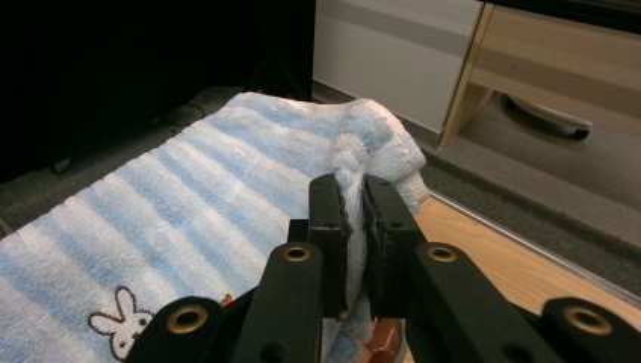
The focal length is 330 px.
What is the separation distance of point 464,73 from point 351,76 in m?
0.492

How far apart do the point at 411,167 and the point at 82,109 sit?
139.3cm

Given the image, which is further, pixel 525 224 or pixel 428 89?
pixel 428 89

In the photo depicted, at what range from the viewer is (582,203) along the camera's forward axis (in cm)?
122.5

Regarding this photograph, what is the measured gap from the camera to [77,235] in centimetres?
13.0

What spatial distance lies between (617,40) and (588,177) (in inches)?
24.05

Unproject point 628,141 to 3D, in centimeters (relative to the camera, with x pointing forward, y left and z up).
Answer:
(151.0, -142.6, 18.3)

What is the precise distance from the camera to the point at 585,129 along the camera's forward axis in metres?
1.462

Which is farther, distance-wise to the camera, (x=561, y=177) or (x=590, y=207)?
(x=561, y=177)

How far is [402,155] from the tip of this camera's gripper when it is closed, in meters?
0.027

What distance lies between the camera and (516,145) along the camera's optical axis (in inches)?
57.72

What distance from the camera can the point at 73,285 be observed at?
117mm

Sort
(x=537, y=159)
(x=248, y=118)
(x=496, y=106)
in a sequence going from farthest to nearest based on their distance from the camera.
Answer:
(x=496, y=106)
(x=537, y=159)
(x=248, y=118)

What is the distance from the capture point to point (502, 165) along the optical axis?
136.9 centimetres

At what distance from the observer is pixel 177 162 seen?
168 millimetres

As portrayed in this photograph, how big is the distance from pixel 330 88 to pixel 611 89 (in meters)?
1.066

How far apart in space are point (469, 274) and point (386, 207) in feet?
0.093

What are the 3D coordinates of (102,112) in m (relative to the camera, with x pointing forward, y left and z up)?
(1.225, 0.818, 0.257)

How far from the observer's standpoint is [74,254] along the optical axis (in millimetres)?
125

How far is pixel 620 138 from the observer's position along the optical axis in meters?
1.529

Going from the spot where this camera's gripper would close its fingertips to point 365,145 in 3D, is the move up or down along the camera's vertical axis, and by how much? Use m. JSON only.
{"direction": "up", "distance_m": 0.020}

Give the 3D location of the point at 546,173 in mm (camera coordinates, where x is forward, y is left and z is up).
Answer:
(1338, -929, 32)

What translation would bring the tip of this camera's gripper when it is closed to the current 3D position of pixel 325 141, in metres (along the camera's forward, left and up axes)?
(0.045, 0.006, 0.026)

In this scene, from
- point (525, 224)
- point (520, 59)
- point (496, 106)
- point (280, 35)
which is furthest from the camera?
point (496, 106)

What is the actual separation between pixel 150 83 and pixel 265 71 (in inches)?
18.12

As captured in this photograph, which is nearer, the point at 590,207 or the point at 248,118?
the point at 248,118

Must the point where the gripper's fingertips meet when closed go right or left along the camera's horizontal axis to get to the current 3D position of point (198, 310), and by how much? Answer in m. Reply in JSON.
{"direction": "left", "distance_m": 0.029}
